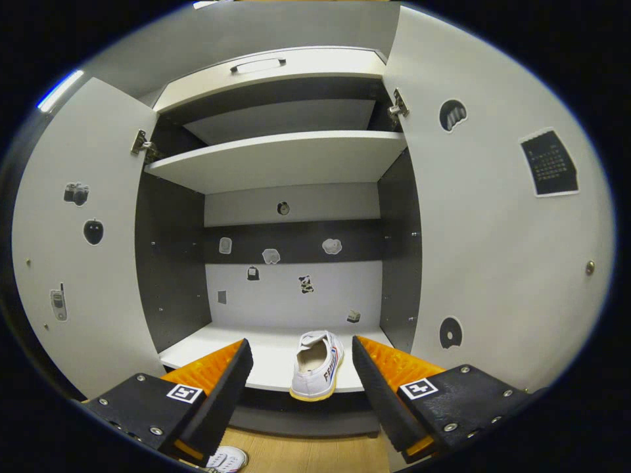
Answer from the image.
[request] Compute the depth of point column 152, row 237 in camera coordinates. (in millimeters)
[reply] 340 mm.
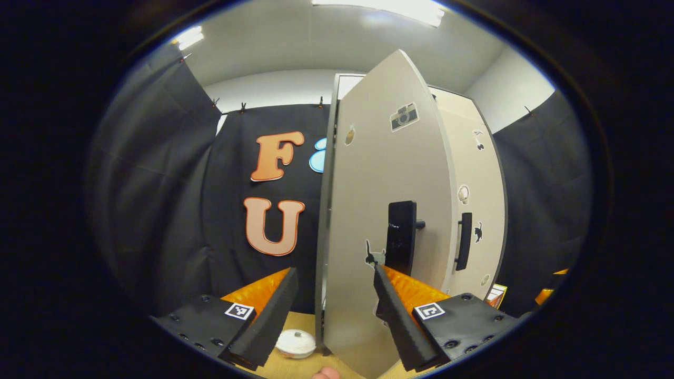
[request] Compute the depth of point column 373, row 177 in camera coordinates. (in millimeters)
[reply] 251 mm.
